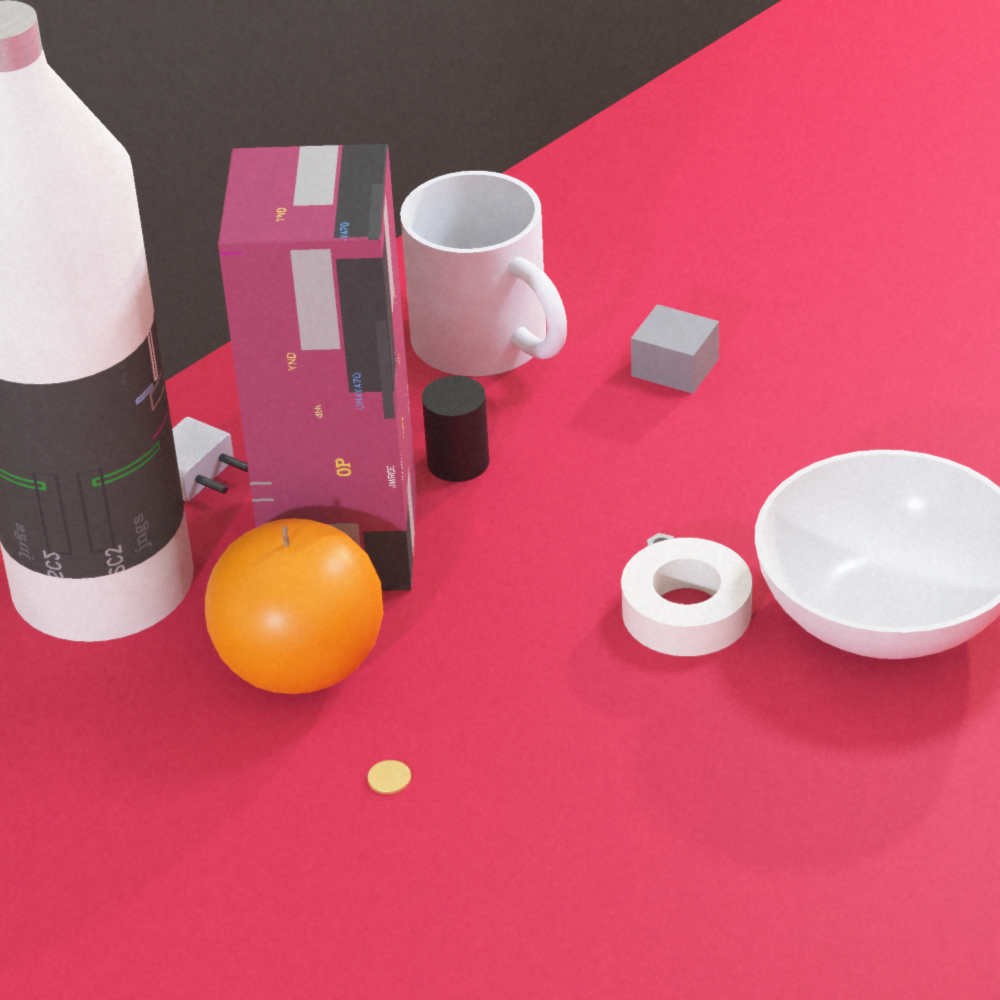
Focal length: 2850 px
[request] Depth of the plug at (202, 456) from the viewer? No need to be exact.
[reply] About 1.4 m
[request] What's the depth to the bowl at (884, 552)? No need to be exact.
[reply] About 1.4 m
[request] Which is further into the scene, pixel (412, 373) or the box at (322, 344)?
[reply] Pixel (412, 373)
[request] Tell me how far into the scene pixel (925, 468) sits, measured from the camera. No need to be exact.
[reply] About 1.3 m
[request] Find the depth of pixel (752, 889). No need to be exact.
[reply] About 1.2 m
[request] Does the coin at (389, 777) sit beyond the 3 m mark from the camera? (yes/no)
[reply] No
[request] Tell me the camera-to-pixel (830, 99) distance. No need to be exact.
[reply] About 1.7 m
